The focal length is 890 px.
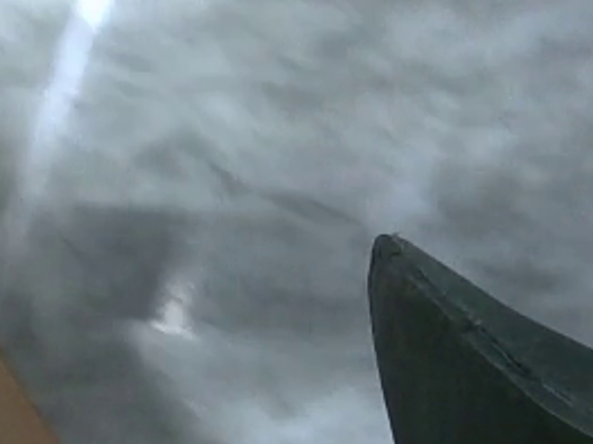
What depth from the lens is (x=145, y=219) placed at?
0.578ft

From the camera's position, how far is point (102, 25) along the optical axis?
16.8cm

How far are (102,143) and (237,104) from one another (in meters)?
0.03

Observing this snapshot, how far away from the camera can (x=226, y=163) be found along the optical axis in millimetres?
172

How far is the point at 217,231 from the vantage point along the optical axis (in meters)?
0.17

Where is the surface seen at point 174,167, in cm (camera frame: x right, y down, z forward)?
(-2.4, -1.1, 17.3)

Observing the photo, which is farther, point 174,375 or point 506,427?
point 174,375

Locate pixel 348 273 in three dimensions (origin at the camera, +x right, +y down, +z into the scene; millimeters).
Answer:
(9, 10, 174)

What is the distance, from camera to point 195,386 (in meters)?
0.18

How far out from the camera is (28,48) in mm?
170

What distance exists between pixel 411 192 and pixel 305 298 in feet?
0.10

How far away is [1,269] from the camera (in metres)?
0.18

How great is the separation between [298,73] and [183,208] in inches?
1.38

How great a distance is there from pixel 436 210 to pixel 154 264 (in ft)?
0.18

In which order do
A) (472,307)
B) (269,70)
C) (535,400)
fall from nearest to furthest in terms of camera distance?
(535,400) < (472,307) < (269,70)

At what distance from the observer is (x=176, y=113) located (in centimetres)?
17.0

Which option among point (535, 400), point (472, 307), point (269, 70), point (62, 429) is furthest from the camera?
point (62, 429)

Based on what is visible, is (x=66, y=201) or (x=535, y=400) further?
(x=66, y=201)

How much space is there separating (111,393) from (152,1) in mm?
81

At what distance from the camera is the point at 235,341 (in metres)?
0.18

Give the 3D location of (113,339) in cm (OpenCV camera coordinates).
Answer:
(-3.8, 2.4, 18.3)

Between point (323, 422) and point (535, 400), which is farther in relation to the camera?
point (323, 422)
